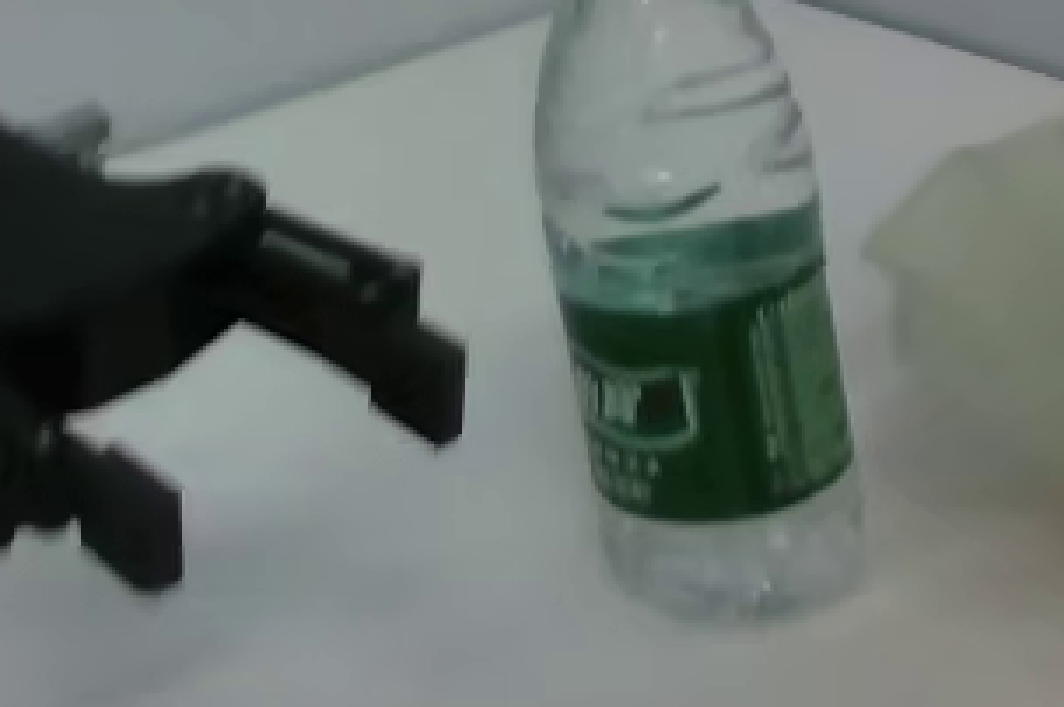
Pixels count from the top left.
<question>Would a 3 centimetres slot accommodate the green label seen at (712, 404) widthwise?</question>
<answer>No.</answer>
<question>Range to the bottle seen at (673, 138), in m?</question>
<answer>Around 0.446 metres.</answer>
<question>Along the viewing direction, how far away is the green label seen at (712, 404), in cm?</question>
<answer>Around 46.0 centimetres.</answer>
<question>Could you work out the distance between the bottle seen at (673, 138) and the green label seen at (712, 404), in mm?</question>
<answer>Around 60 millimetres.</answer>
